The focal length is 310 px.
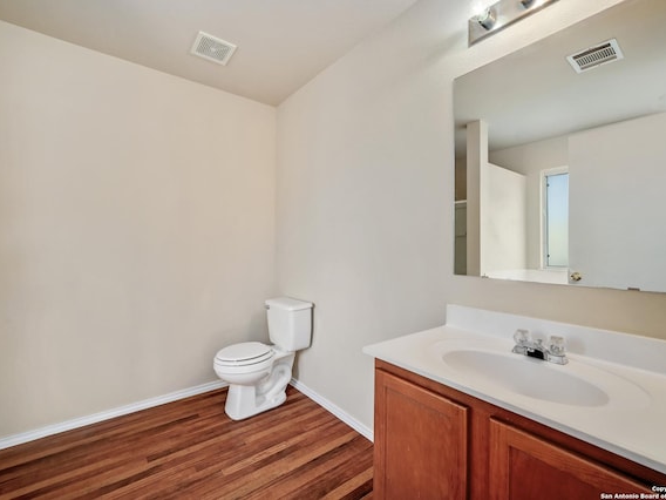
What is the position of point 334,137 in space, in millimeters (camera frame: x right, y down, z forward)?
(9, -811, 2270)

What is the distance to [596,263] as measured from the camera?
1.14 meters

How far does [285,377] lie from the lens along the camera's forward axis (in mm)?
2511

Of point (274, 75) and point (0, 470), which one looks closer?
point (0, 470)

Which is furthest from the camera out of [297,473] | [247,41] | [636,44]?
[247,41]

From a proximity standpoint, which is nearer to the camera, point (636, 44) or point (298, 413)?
point (636, 44)

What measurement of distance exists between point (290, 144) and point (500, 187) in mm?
1878

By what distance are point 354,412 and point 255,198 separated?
1.94 metres

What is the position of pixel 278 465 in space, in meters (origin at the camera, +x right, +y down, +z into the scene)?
(-0.30, 1.19, 1.73)

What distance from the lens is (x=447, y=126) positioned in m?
1.57

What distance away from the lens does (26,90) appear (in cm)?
192

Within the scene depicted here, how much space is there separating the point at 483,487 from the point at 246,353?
1.70 meters

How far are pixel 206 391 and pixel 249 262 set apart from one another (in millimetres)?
1133

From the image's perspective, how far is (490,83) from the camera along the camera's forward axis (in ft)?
4.67

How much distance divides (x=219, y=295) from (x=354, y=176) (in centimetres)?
153

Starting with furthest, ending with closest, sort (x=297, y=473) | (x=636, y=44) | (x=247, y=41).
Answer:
(x=247, y=41) > (x=297, y=473) > (x=636, y=44)

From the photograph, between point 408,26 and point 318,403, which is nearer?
point 408,26

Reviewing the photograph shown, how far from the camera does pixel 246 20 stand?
6.03 feet

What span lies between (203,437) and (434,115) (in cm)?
235

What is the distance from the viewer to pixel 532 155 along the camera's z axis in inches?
51.8

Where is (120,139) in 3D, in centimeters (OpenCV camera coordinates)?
(-154, -80, 222)

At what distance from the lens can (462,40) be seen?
1.51 metres

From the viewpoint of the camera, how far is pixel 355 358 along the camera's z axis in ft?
6.84
